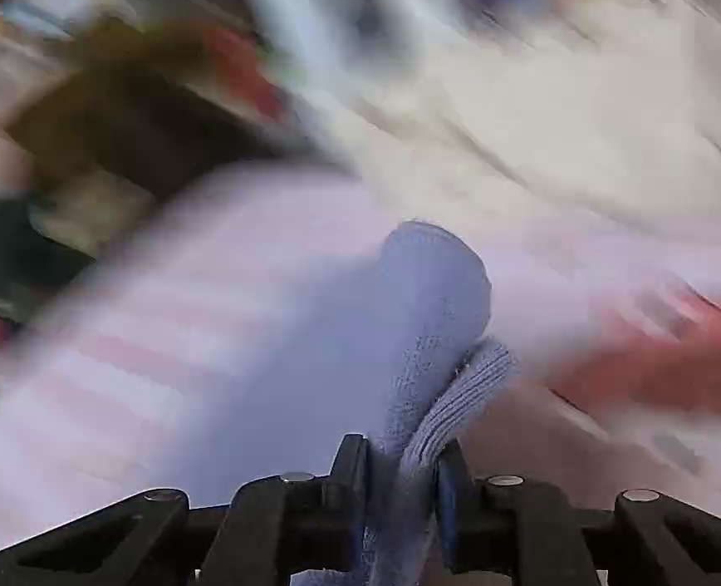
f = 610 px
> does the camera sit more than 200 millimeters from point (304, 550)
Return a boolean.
False
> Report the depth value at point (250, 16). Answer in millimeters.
Somewhere near 604 millimeters.
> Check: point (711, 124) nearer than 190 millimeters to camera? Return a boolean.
False
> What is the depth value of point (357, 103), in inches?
Estimated at 18.5 inches.
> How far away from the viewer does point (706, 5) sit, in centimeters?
30.8 centimeters from the camera.
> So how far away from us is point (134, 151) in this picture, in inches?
About 25.2 inches.
